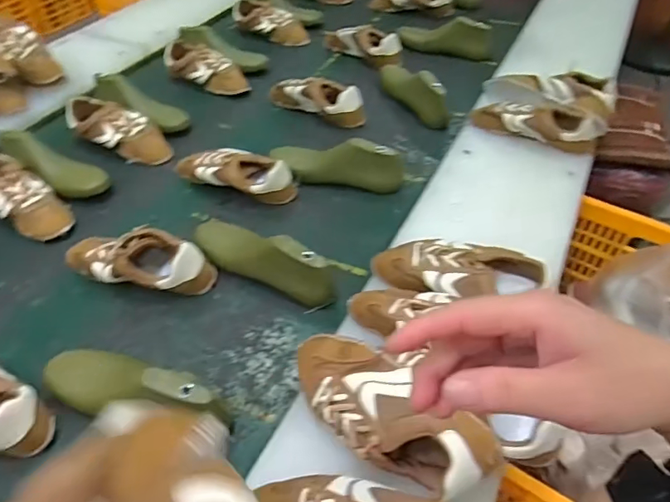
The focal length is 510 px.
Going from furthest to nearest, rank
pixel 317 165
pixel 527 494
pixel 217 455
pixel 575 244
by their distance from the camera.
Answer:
1. pixel 575 244
2. pixel 317 165
3. pixel 527 494
4. pixel 217 455

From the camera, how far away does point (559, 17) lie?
1.413 meters

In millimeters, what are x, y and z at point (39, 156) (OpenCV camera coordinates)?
(-561, -179, 966)

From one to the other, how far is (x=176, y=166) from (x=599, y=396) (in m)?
0.944

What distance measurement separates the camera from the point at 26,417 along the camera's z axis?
1.983 ft

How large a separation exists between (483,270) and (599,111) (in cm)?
46.3

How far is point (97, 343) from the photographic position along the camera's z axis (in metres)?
0.745

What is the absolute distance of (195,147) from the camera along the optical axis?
1072 mm

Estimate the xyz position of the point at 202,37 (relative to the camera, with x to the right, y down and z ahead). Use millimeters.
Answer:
(-329, -530, 1259)

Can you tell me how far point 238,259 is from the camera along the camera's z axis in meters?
0.775

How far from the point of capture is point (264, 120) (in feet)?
3.742

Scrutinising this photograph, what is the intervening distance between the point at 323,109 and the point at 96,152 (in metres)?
0.485

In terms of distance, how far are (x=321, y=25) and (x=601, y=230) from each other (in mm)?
939

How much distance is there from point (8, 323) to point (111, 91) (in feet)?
1.926

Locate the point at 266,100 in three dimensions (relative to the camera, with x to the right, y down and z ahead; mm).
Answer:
(-164, -359, 1212)

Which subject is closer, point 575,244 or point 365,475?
point 365,475

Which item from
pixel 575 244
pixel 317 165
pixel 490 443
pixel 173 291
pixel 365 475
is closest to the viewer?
pixel 490 443

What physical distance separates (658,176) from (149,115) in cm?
119.5

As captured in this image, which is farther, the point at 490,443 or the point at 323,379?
the point at 323,379

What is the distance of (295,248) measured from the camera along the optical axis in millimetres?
735

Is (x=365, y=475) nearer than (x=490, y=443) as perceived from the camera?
No

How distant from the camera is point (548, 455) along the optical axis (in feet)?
1.715

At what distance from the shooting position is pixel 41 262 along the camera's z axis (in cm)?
85.6
